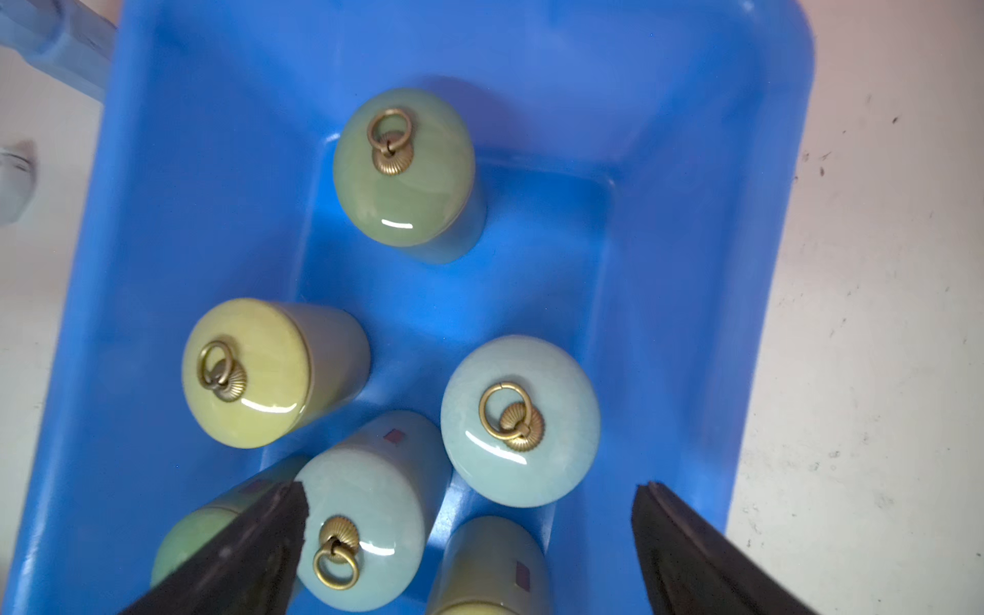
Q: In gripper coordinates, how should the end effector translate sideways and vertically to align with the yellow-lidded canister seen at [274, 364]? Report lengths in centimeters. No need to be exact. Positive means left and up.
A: [11, -2]
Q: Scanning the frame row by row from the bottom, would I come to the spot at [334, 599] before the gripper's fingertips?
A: yes
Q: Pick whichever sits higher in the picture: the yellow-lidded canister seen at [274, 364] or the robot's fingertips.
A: the yellow-lidded canister seen at [274, 364]
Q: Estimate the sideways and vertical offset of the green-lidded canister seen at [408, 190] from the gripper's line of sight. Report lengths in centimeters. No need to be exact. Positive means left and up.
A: [4, 6]
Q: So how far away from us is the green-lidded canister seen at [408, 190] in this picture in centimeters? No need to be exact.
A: 18
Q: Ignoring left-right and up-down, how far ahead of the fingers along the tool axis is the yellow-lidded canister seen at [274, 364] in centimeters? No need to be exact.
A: 9
